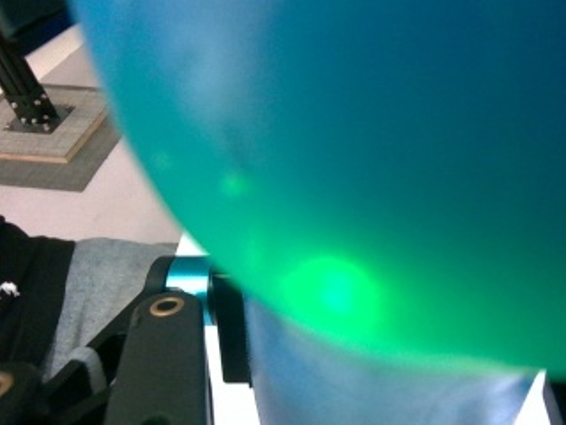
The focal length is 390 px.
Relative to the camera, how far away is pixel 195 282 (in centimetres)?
9.2

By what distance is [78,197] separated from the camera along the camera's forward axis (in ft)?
4.299

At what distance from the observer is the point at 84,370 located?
7.6cm

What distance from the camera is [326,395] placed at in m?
0.072

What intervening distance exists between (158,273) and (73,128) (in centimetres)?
173.3

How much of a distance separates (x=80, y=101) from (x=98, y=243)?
158.8 centimetres

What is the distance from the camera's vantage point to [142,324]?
0.073m

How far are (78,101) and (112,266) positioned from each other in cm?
163.6

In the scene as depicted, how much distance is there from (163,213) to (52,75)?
1.174m

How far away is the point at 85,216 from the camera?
1248 millimetres

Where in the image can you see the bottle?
[404, 160]

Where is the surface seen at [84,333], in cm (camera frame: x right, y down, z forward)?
(-16.1, 9.9, 32.8)

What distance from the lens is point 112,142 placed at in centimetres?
151.4

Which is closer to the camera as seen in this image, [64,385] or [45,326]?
[64,385]

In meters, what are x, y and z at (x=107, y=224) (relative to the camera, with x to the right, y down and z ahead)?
(-0.530, 0.035, 1.218)

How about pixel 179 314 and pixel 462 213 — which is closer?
pixel 462 213

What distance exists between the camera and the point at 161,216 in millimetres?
1229

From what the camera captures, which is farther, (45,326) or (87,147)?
(87,147)
